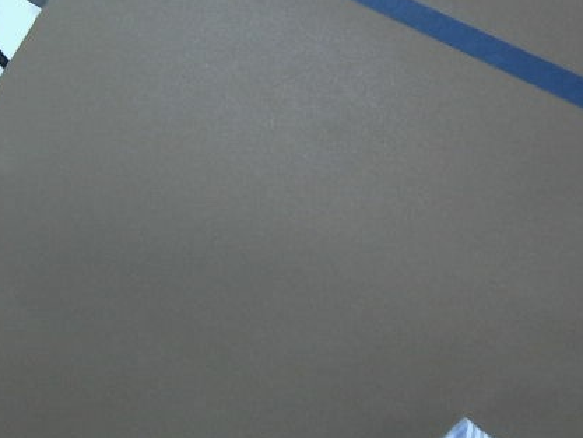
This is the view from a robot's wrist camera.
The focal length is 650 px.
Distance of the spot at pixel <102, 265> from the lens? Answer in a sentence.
The z-distance from the camera to the spot at pixel <102, 265> is 26.5 cm.

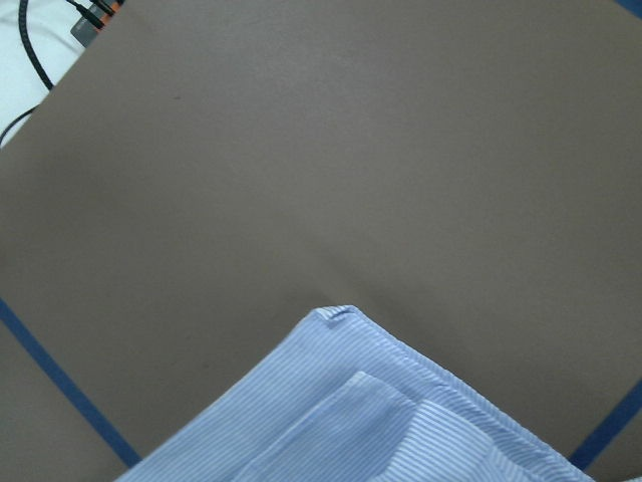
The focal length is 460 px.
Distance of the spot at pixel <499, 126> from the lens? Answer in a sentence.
The z-distance from the camera to the spot at pixel <499, 126> is 26.8 cm.

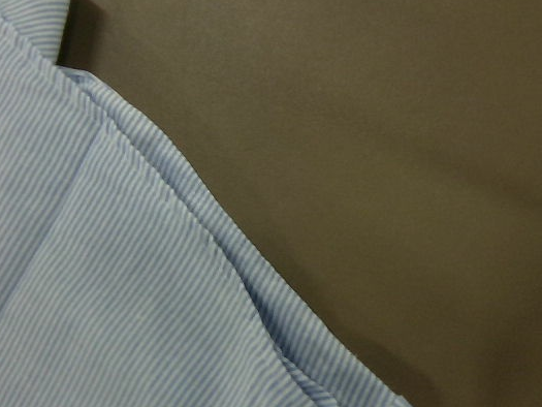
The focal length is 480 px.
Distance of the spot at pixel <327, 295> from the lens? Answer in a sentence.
The z-distance from the camera to the spot at pixel <327, 295> is 16.6 cm.

